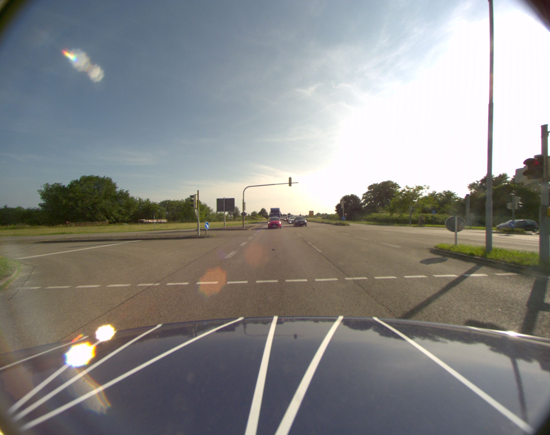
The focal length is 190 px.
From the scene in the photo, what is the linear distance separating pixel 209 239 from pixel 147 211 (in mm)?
69726

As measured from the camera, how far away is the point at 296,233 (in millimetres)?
17941

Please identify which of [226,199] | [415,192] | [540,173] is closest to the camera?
[540,173]

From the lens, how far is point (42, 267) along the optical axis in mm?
7173

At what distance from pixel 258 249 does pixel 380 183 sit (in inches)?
3316

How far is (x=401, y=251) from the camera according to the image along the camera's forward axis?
8215mm

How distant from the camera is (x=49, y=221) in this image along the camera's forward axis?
165ft

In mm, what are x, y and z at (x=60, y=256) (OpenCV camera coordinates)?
(-10599, 1798, 9503)

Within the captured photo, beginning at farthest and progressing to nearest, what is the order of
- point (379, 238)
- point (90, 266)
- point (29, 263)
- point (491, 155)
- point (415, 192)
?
1. point (415, 192)
2. point (379, 238)
3. point (29, 263)
4. point (90, 266)
5. point (491, 155)

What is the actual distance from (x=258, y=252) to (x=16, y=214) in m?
75.2

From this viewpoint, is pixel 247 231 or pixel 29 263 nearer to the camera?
pixel 29 263

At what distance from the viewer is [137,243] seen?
13827 millimetres

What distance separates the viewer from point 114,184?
61.9 meters

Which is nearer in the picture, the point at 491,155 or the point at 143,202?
the point at 491,155

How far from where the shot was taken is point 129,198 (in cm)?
6288

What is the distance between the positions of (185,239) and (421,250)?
14871mm

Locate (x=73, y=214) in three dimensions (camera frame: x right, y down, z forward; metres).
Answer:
(-56.58, -1.54, 53.90)

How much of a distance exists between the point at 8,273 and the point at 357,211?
3275 inches

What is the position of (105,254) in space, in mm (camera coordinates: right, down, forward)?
(-8549, 1735, 9712)

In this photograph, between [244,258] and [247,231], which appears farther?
[247,231]

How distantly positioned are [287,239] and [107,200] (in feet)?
227

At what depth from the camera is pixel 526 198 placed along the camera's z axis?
1693 inches

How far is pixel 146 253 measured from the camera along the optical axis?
9.60m
